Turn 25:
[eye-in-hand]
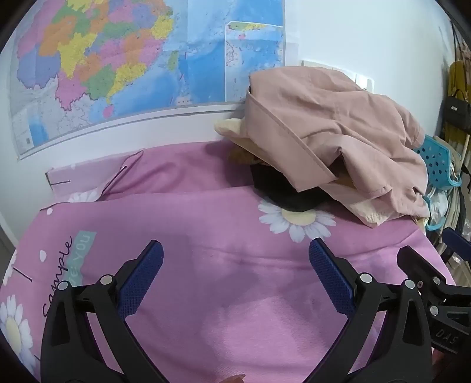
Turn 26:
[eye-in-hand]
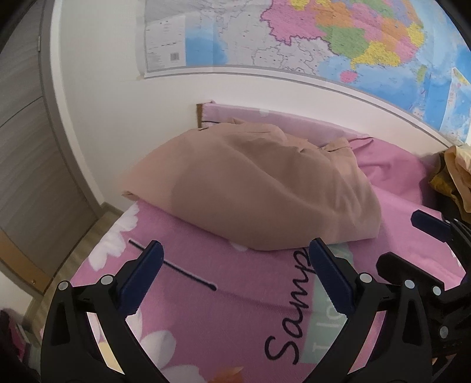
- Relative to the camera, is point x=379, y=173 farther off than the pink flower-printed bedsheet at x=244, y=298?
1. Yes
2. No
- 1
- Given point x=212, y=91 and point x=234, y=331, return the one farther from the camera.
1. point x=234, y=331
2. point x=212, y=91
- 2
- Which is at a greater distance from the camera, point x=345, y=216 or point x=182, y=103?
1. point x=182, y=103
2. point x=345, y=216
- 1
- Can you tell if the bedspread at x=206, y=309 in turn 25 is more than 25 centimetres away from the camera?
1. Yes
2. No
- 2
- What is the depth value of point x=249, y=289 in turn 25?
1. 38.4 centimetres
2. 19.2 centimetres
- 2
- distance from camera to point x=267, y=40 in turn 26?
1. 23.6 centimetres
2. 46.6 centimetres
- 1
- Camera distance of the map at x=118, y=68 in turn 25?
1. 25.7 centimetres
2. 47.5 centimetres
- 1
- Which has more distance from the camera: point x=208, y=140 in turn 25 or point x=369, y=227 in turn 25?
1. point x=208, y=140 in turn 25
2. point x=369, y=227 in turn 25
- 1
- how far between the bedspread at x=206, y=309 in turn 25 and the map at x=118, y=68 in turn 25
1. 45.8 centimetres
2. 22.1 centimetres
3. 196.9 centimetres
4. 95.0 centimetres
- 1
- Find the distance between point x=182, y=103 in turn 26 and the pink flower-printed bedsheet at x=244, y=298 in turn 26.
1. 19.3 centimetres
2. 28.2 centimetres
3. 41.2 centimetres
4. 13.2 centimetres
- 3
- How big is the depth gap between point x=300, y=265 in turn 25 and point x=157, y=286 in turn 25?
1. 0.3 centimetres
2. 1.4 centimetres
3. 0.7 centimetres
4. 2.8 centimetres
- 4
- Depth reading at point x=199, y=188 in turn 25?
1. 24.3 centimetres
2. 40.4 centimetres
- 2
